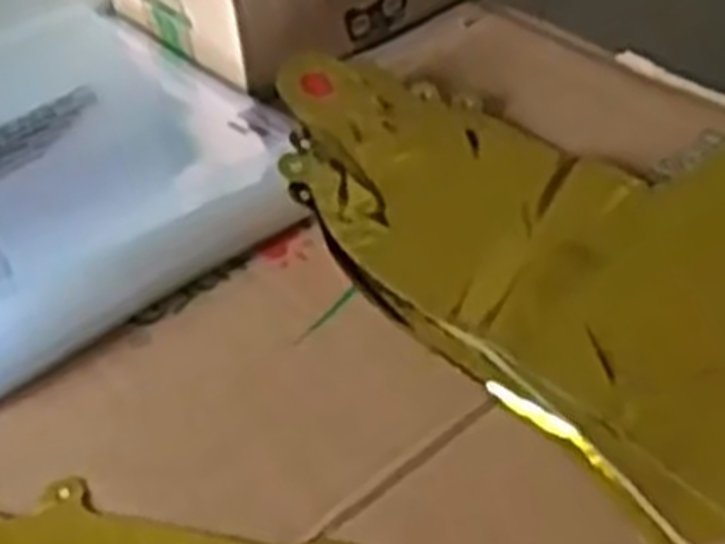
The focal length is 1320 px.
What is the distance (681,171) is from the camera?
24.39 inches

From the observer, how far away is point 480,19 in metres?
0.737

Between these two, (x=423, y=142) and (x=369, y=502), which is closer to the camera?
(x=369, y=502)

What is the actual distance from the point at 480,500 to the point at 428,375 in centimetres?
6.1

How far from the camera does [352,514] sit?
19.12 inches

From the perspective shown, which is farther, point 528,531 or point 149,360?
point 149,360

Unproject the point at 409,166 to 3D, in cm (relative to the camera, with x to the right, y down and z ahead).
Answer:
(2.2, -4.9, 61.0)

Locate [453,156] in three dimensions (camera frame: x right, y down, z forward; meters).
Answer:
(0.042, -0.054, 0.615)

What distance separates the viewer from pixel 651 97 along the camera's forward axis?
0.675m

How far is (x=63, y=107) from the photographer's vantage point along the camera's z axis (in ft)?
2.188

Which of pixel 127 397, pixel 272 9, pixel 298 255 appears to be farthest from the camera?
pixel 272 9

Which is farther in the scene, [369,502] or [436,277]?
[436,277]

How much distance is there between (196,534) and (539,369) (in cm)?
15.1

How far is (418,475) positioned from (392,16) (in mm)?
310

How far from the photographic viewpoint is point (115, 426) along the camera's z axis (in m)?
0.526

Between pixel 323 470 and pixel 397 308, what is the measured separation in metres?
0.088

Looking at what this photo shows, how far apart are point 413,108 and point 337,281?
11.2cm

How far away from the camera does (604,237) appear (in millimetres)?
587

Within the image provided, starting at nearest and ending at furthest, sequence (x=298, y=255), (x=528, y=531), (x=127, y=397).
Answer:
(x=528, y=531), (x=127, y=397), (x=298, y=255)

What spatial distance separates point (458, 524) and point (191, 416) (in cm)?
11.7

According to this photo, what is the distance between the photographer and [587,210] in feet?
1.958

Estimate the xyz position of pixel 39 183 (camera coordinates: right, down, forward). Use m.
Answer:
(-0.157, -0.043, 0.635)

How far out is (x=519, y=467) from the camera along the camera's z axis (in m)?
0.496
